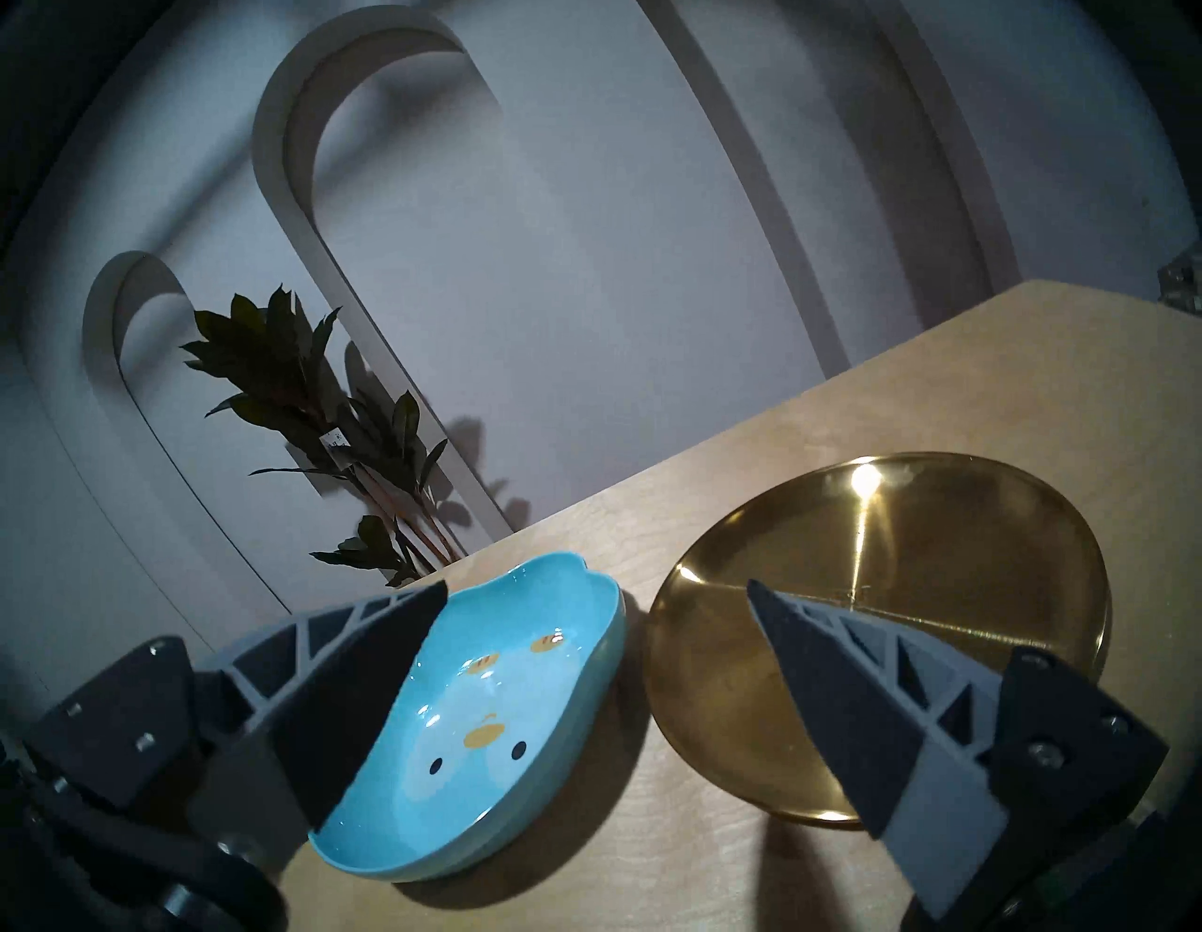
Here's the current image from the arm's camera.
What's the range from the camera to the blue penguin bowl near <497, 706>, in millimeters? 301 mm.
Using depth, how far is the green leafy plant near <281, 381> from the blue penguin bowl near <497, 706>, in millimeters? 1359 mm.
